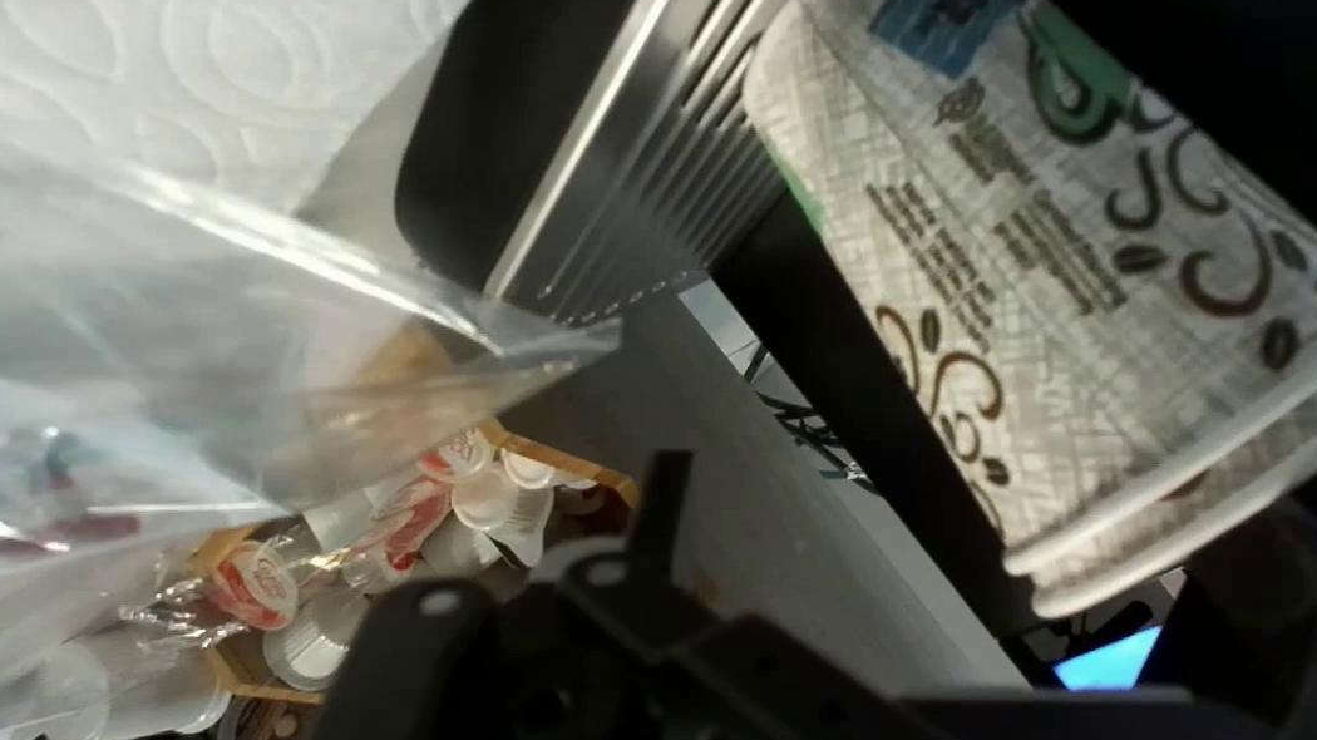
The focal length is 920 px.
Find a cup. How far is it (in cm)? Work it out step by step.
Position in the image: (305, 649)
Edges: (285, 680), (337, 586)
Size in the image = sqrt((337 - 285)^2 + (680 - 586)^2) = 107 px
Physical size: about 4.2 cm
Depth = focal length * physical size / size in the image = 920 * 4.2 / 107 = 36.1 cm
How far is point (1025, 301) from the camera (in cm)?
16.6
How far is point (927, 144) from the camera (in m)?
0.171
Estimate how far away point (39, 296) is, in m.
0.157
